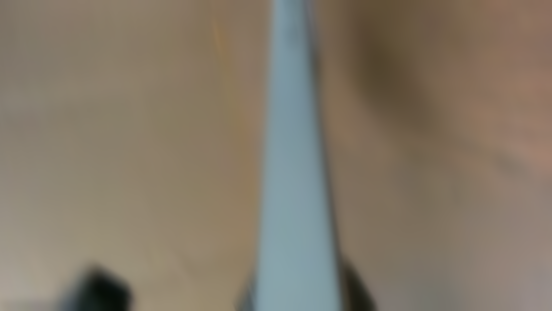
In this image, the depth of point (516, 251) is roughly 0.245 metres.
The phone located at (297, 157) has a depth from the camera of 0.089 metres.
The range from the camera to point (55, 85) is 0.765 metres.
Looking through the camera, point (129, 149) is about 0.817 metres away.
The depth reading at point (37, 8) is 0.742 metres.
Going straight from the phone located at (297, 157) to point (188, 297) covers 0.868 metres.
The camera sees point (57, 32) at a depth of 0.756 metres.
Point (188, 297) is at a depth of 0.889 metres.
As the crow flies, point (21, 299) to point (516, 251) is 0.834 metres.
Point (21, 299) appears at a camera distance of 0.793 metres.
